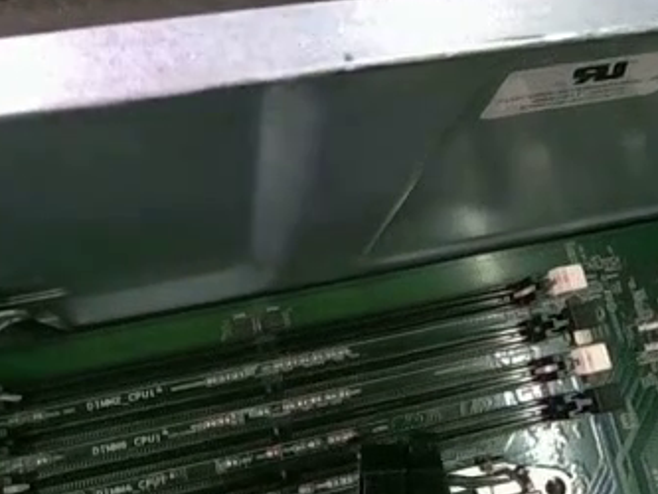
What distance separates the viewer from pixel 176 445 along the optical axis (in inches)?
7.69

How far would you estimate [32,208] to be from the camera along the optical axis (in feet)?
0.395

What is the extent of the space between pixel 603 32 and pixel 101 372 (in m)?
0.160

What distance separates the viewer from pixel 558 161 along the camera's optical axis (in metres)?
0.147

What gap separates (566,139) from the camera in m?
0.135

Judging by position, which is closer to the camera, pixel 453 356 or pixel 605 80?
pixel 605 80

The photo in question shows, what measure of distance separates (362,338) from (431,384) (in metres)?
0.021

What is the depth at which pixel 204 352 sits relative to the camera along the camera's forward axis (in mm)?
201

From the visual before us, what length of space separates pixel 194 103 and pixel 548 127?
0.261ft

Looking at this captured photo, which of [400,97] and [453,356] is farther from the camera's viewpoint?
[453,356]

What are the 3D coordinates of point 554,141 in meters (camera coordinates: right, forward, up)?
(0.039, 0.135, 0.018)

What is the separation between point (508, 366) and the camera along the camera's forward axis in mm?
207

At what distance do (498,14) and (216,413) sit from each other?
152mm

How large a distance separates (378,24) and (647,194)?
153 mm

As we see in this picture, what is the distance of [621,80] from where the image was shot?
0.364 feet

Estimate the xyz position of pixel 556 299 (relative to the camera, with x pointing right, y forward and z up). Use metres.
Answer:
(0.058, 0.201, -0.013)

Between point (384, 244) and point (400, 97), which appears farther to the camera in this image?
point (384, 244)

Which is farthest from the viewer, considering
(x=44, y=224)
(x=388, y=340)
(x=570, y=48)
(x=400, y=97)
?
(x=388, y=340)

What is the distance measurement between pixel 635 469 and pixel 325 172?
134 mm

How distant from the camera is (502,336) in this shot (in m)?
0.209

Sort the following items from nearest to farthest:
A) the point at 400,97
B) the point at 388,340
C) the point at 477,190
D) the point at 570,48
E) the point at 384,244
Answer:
1. the point at 570,48
2. the point at 400,97
3. the point at 477,190
4. the point at 384,244
5. the point at 388,340

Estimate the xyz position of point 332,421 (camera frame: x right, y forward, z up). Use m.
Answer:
(0.001, 0.200, -0.043)

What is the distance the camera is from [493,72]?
99 millimetres
